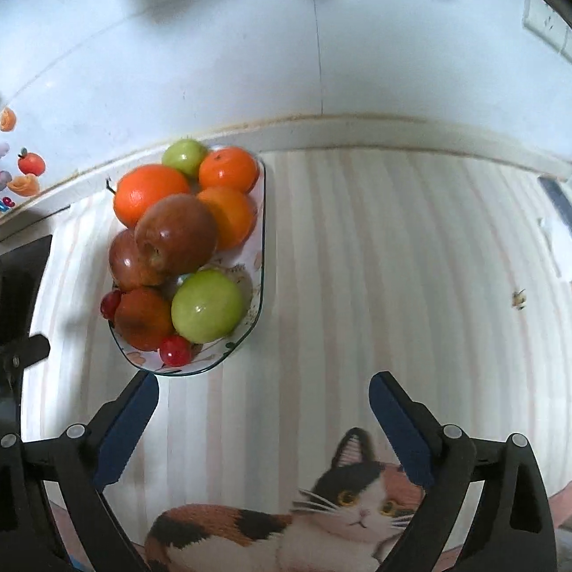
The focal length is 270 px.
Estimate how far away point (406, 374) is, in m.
0.206
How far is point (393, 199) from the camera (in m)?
0.271
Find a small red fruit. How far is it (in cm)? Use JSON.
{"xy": [174, 351], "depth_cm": 20.9}
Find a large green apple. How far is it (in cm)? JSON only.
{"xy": [206, 307], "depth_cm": 19.9}
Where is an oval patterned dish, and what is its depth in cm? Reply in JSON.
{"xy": [243, 263], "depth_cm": 25.6}
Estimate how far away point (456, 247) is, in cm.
23.7
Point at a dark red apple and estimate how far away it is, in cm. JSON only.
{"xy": [177, 231], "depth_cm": 18.2}
